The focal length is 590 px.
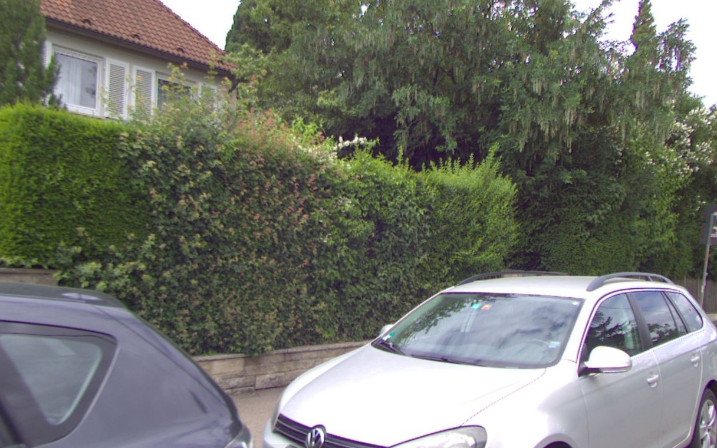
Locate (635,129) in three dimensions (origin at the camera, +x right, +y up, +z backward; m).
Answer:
(5.61, 1.82, -12.22)

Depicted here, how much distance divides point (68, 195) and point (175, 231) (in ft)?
3.27

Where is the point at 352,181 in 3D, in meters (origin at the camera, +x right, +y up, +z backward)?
(-0.08, 0.47, -6.88)

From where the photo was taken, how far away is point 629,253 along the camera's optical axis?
11.4m

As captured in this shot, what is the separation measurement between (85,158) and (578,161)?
334 inches

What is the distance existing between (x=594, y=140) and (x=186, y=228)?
7.68 metres

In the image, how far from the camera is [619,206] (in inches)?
432

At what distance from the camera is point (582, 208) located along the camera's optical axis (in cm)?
1047

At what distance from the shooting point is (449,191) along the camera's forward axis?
8137mm

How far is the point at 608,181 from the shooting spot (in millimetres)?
10683

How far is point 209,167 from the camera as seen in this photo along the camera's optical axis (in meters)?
5.78

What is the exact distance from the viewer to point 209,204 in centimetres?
576

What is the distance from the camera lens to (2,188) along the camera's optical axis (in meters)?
4.72

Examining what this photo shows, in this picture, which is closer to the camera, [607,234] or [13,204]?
[13,204]

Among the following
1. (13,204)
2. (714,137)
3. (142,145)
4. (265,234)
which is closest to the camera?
(13,204)

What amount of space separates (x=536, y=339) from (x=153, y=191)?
11.7ft

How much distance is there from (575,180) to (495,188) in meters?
2.39

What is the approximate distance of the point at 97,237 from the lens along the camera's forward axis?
509 cm

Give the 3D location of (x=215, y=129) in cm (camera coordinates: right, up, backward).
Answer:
(-144, 90, -591)

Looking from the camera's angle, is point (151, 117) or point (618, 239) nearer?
point (151, 117)

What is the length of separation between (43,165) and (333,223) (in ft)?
10.6

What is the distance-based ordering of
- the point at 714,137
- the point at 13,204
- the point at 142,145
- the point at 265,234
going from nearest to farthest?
the point at 13,204
the point at 142,145
the point at 265,234
the point at 714,137

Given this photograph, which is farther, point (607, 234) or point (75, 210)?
point (607, 234)
